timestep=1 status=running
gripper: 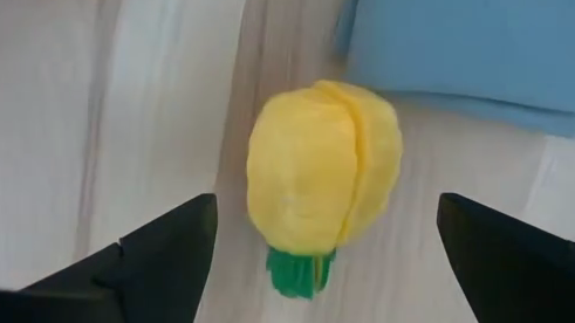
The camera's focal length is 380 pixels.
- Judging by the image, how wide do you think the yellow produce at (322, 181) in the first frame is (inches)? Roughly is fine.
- 2 inches wide.
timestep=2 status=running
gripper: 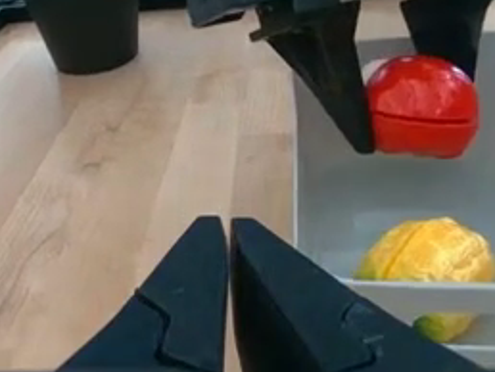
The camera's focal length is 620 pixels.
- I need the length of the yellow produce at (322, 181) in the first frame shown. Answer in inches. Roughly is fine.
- That's around 3 inches.
